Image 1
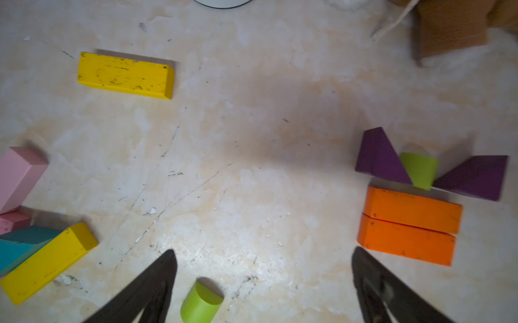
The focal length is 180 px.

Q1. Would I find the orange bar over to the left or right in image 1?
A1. right

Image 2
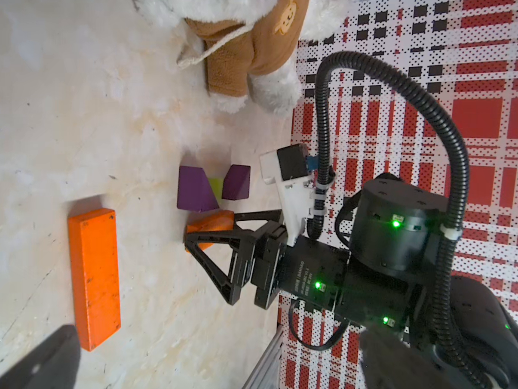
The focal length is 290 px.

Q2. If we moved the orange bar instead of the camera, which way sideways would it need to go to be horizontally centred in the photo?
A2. right

